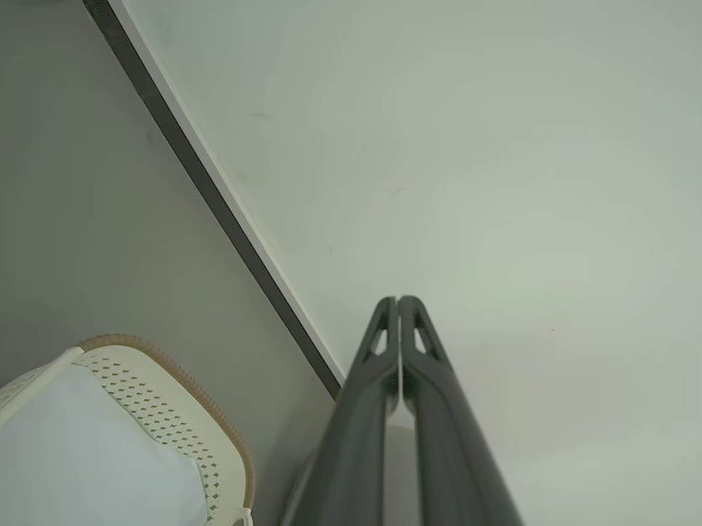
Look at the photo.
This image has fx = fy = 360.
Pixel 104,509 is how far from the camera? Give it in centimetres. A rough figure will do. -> 39 centimetres
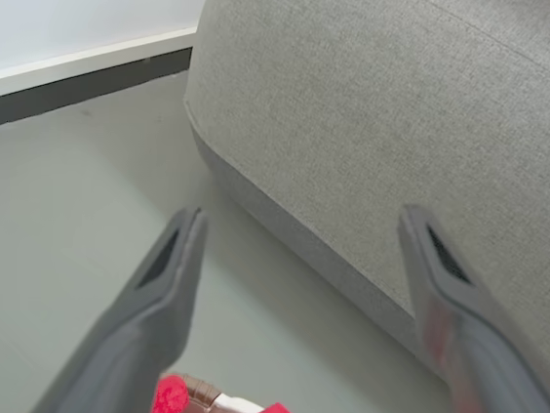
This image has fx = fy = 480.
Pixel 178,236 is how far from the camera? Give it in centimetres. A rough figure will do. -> 10 centimetres
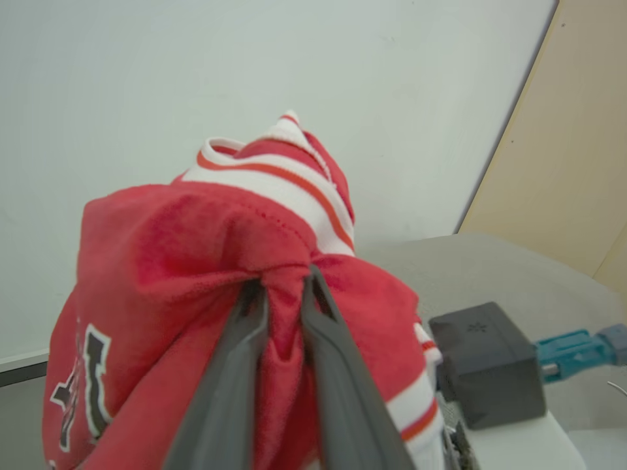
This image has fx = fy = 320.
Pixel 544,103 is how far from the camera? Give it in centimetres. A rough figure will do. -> 131 centimetres
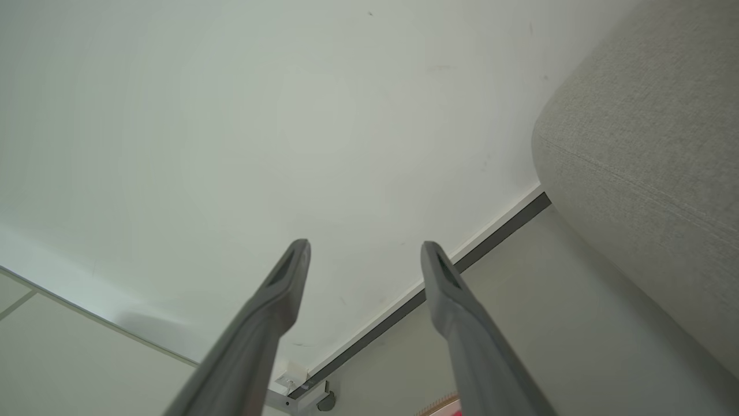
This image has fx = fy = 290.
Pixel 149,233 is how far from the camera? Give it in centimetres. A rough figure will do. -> 76 centimetres
